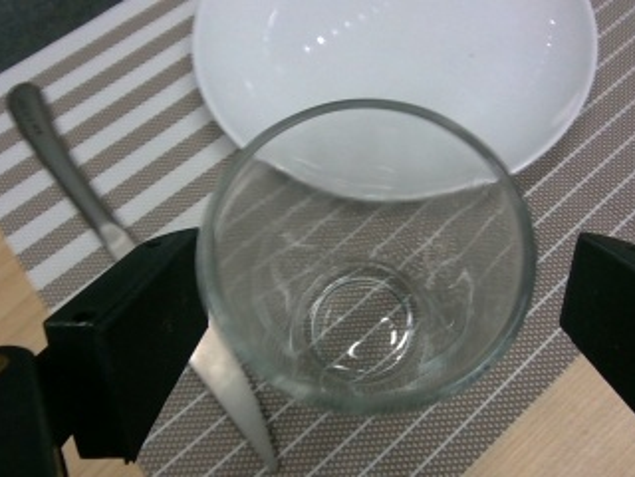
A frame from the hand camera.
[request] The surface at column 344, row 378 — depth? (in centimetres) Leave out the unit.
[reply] 17
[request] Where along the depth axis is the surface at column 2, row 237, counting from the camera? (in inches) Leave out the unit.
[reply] 8
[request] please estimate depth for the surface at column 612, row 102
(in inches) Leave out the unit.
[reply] 8
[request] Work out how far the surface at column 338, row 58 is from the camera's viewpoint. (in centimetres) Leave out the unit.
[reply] 22
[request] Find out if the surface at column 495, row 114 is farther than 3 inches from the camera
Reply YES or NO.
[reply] YES
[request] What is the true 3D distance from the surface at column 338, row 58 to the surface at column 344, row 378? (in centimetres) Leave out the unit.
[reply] 16
